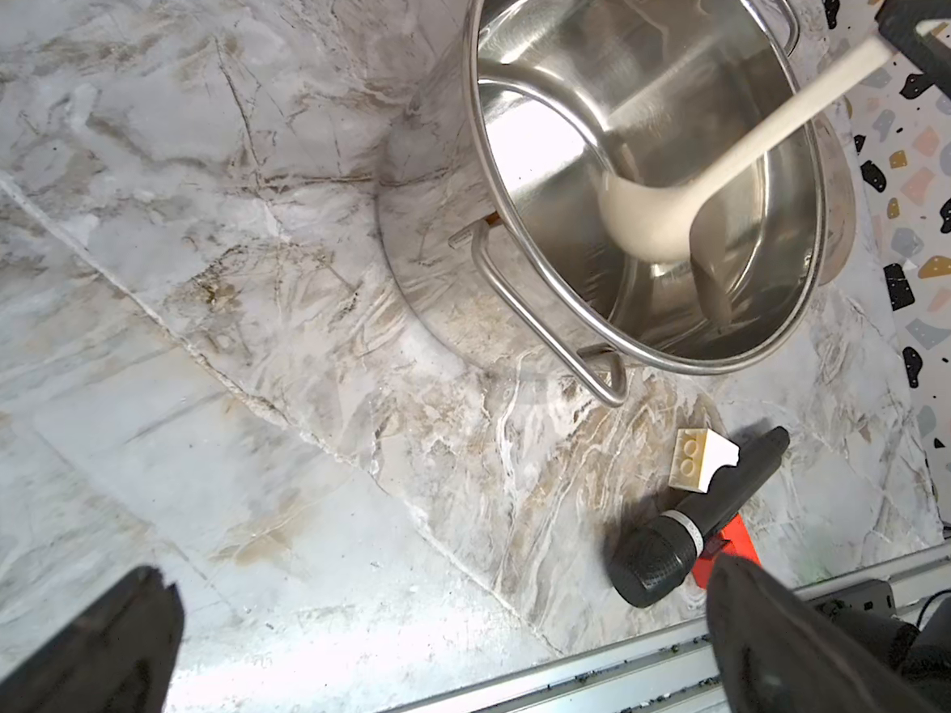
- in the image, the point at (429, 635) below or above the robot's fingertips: below
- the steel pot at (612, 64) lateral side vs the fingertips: right
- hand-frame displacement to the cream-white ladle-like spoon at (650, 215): right: 0.15 m, down: 0.05 m and forward: 0.32 m
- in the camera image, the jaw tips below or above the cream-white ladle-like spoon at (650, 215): below
